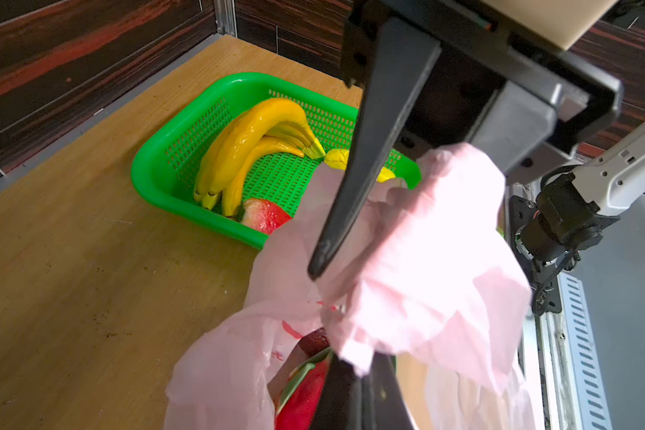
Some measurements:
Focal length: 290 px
[request] So is the green basket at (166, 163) left of the fingers, or right of them?
[reply] I'm going with left.
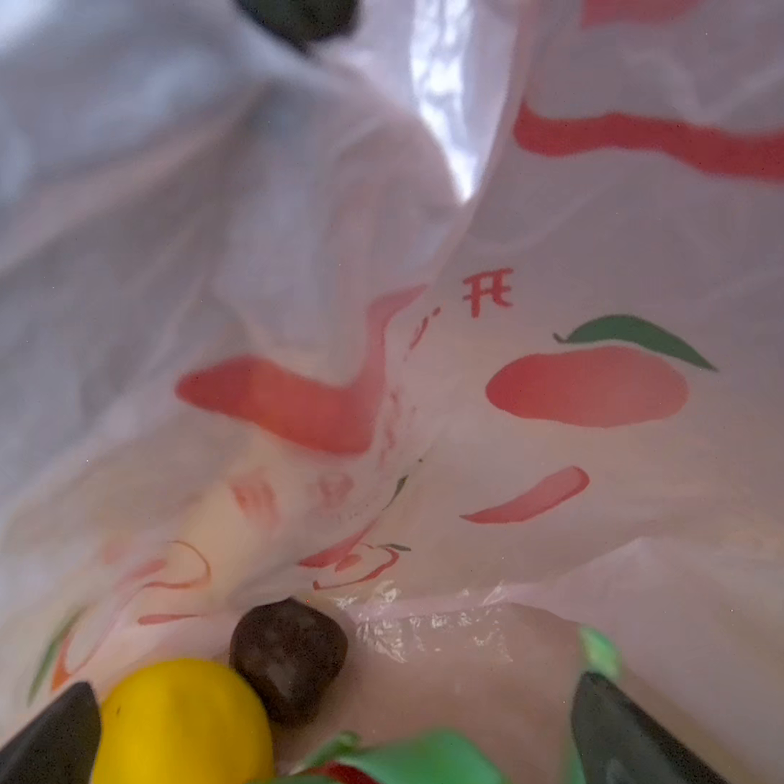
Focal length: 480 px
[request] So is the dark fruit at (271, 664) left of the fingers, or right of them?
[reply] I'm going with left.
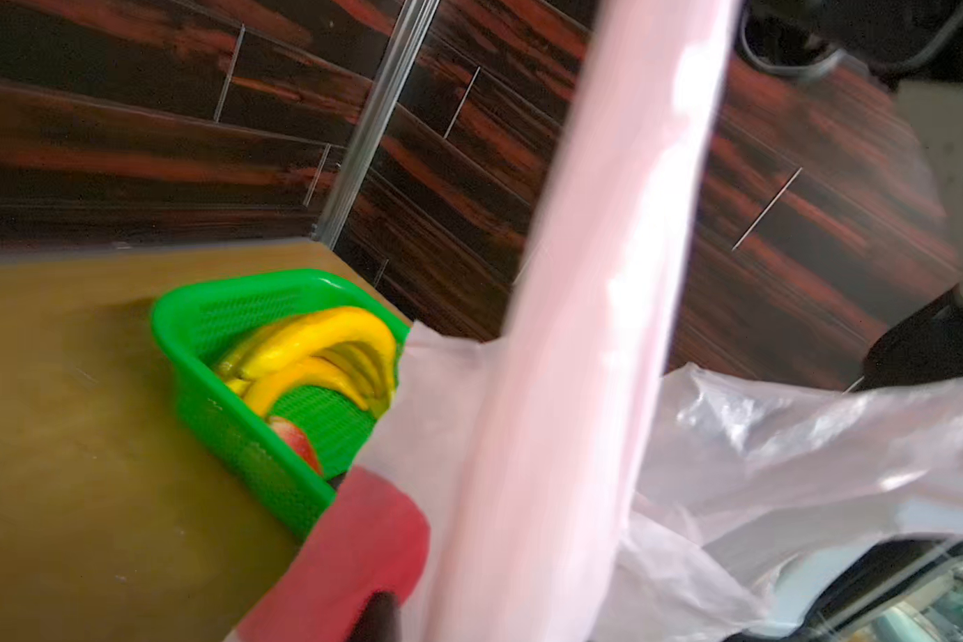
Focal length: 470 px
[request] So is the basket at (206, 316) left of the fingers, or right of them?
[reply] I'm going with left.
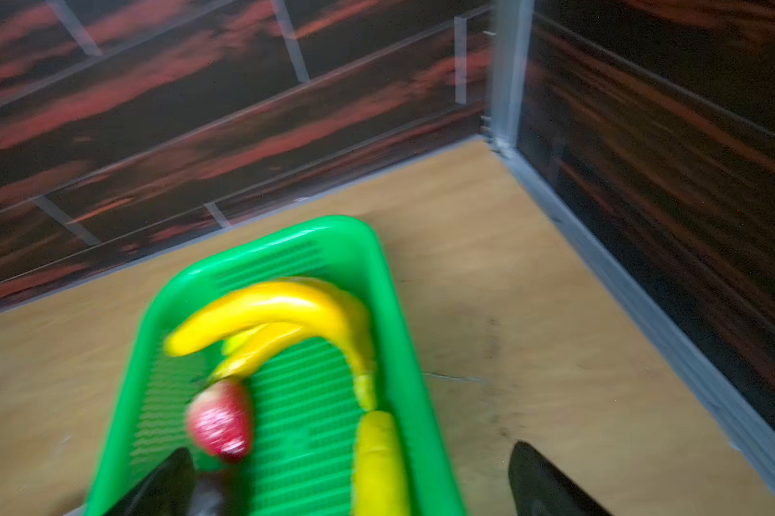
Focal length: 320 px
[request] So is the strawberry left of the fingers, or right of them?
[reply] I'm going with left.
